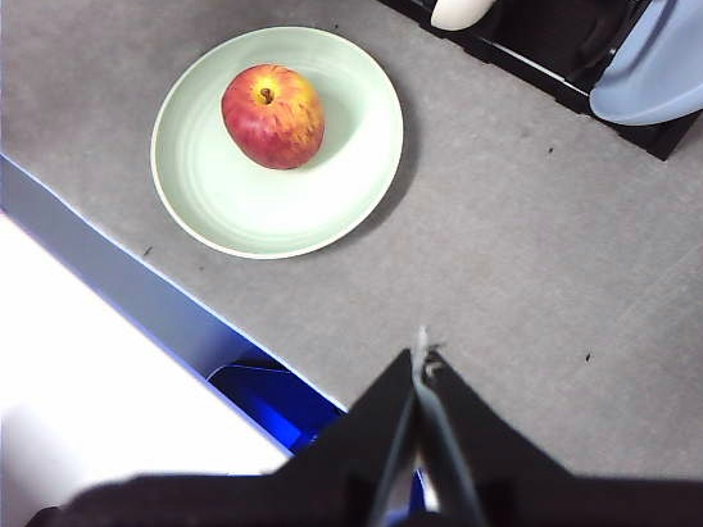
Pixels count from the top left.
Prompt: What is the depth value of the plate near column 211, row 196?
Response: 46.2 cm

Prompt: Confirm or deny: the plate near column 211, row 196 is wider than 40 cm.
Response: no

